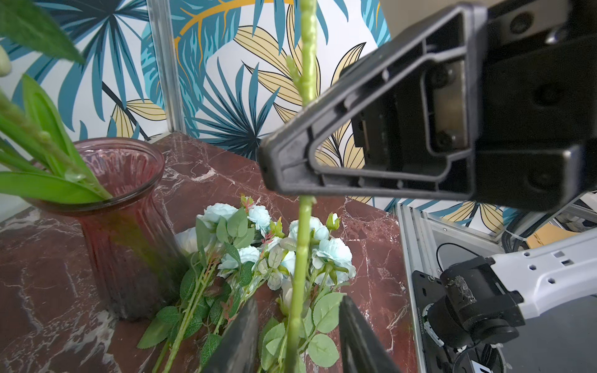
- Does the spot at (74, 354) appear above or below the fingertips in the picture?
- below
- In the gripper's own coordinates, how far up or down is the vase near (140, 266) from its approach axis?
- down by 10.6 cm
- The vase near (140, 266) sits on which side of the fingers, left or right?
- left
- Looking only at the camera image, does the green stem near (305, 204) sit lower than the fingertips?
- nope
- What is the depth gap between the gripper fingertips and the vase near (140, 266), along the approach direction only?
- 12.1 cm
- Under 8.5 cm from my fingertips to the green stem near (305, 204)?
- yep
